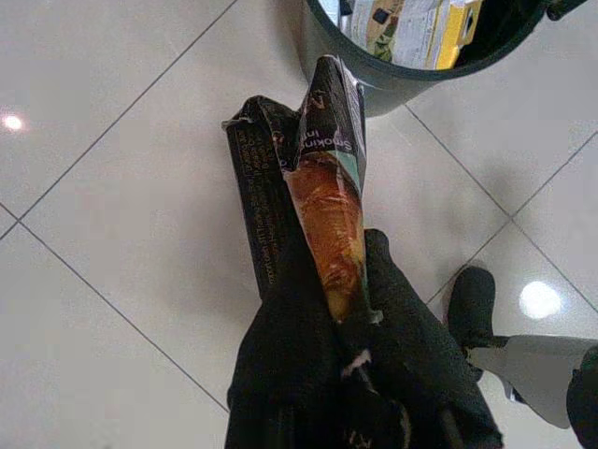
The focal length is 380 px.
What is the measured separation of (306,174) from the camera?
7.9 cm

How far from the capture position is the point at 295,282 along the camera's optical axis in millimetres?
67

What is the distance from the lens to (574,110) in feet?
2.054

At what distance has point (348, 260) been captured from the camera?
6.6 centimetres

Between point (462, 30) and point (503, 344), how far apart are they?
398 mm

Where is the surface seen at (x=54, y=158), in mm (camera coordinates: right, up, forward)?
(-389, 106, 589)

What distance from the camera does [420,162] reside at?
617 millimetres

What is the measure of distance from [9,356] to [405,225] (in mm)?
675

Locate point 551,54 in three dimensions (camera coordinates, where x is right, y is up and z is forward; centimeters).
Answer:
(41.4, 28.3, 61.6)

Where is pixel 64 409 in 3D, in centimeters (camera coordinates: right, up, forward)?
(-38.7, -30.0, 61.4)

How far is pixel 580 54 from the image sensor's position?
618mm

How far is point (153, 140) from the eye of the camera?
59.4cm

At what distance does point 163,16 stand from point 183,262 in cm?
38.6

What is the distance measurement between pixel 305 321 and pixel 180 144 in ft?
1.919

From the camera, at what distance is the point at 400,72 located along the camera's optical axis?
0.350 m

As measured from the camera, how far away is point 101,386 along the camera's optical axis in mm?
613

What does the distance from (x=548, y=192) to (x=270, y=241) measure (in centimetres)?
66.9

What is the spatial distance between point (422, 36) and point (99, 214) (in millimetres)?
532
